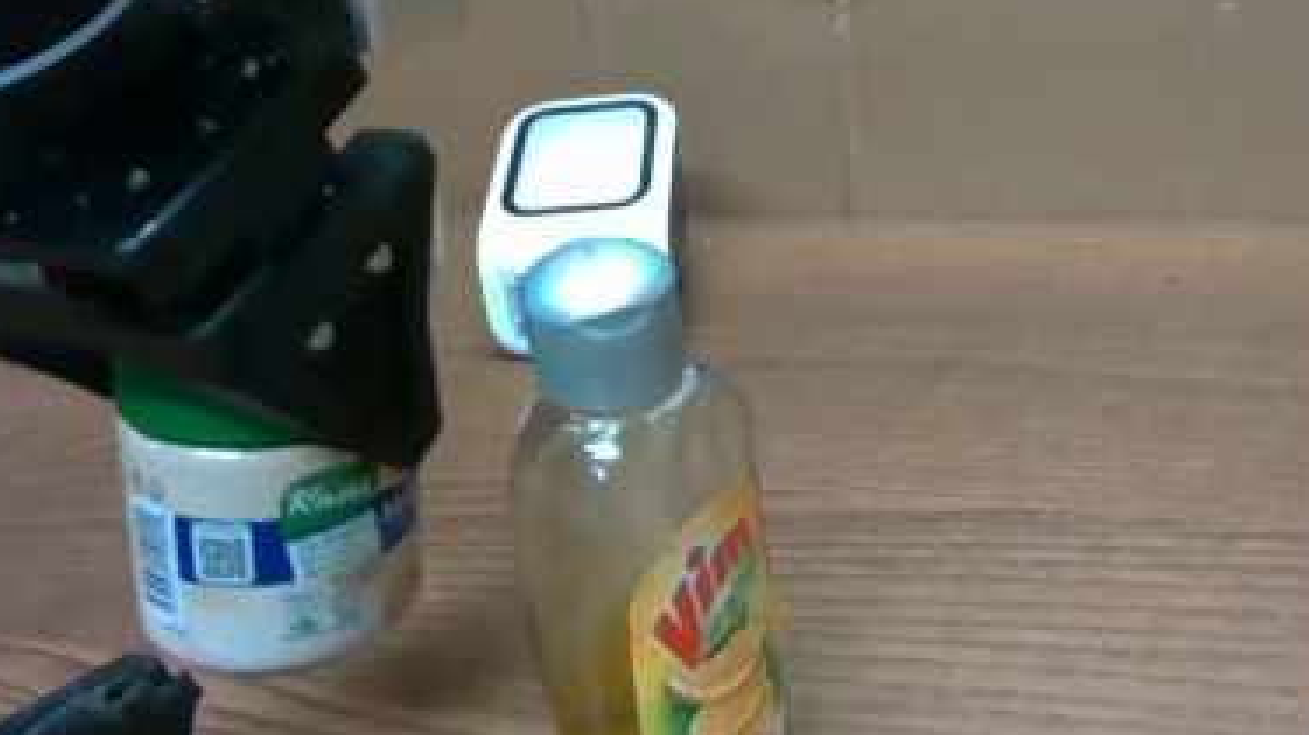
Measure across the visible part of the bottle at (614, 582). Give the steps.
Real size ≈ 5.1 cm
Opposite edges: (529, 596), (767, 558)
Apparent size = √((767 − 529)² + (596 − 558)²) = 241 px
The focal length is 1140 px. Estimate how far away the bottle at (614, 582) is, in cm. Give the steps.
Distance from the camera = focal length × real size ÷ apparent size = 1140 × 5.1 ÷ 241 = 24.1 cm
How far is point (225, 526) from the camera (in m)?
0.236
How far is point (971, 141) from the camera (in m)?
0.610
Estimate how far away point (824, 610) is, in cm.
36.4
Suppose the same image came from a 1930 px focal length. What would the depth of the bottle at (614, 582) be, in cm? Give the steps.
Distance from the camera = focal length × real size ÷ apparent size = 1930 × 5.1 ÷ 241 = 40.8 cm
